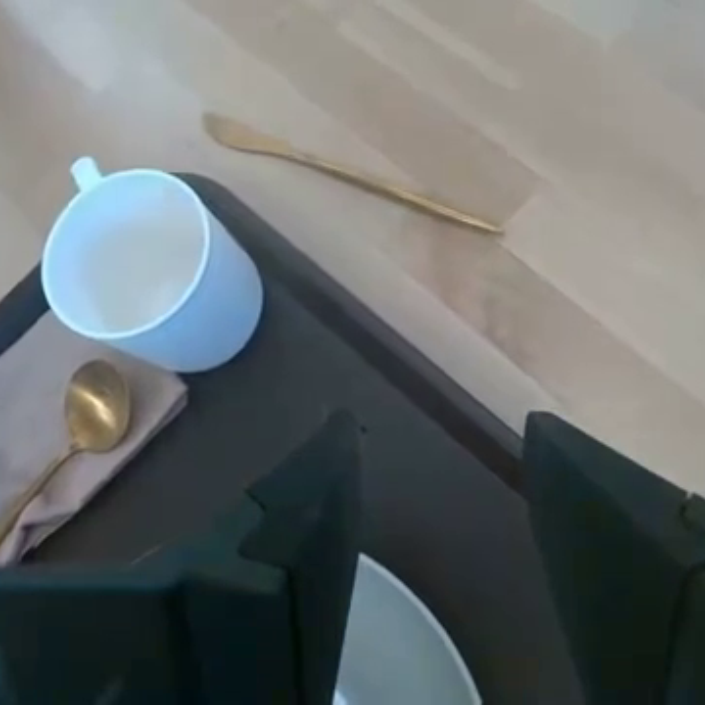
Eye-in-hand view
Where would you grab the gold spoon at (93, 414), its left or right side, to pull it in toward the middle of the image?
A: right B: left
A

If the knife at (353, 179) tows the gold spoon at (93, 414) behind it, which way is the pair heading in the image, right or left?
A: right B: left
A

